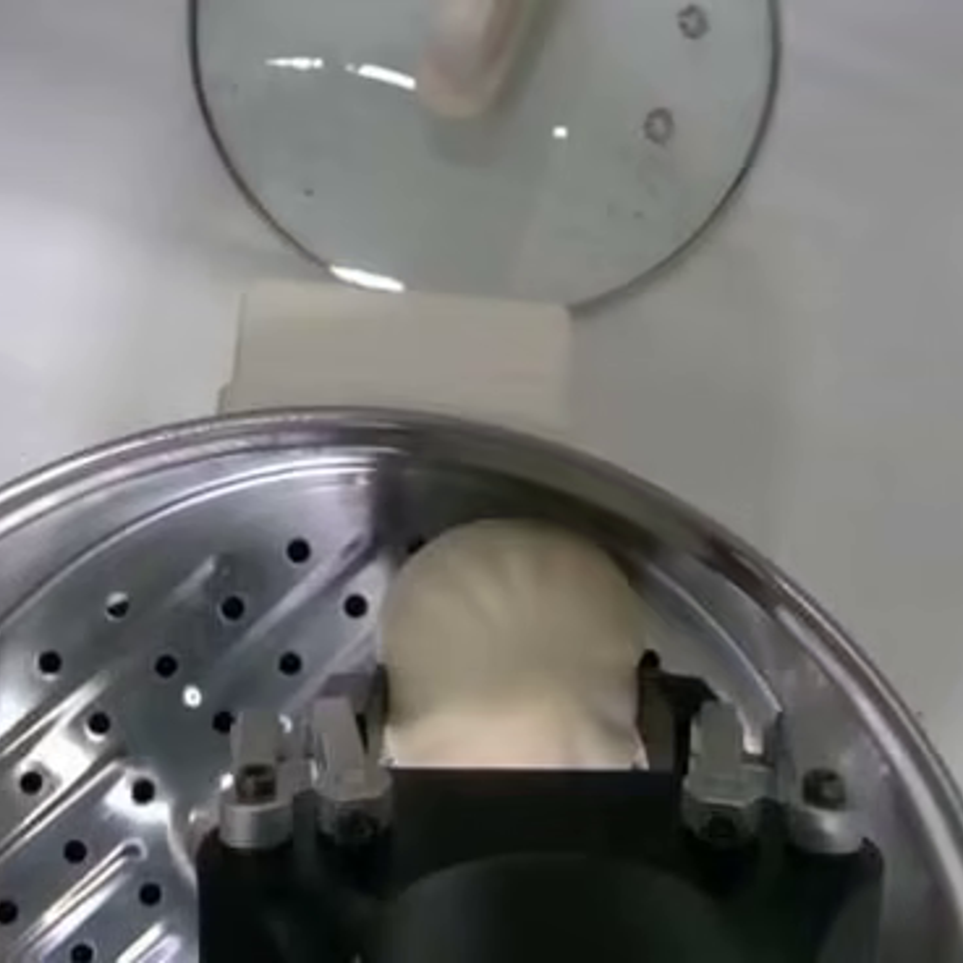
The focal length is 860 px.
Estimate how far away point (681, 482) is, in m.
0.399
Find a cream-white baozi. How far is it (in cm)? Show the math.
Position in the image: (511, 642)
Endpoints: (380, 643), (647, 643)
Span in pixels = 647 - 380 = 267 px
Actual span ≈ 7.4 cm
Depth = focal length · actual span / span in pixels = 860 · 7.4 / 267 = 23.8 cm
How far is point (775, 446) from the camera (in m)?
0.402
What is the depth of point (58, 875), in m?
0.237
